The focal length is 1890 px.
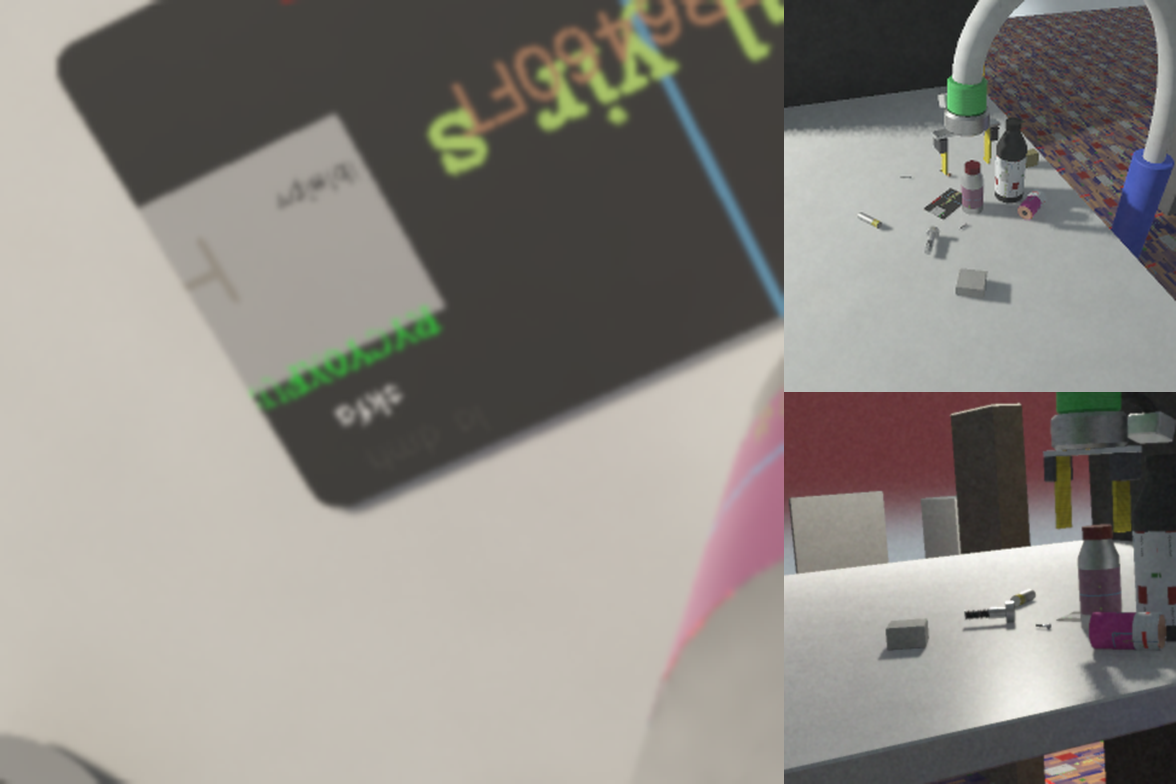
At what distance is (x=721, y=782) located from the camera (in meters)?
0.12

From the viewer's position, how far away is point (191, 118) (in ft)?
0.65

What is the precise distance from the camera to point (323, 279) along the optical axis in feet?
0.66

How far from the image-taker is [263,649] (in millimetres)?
219
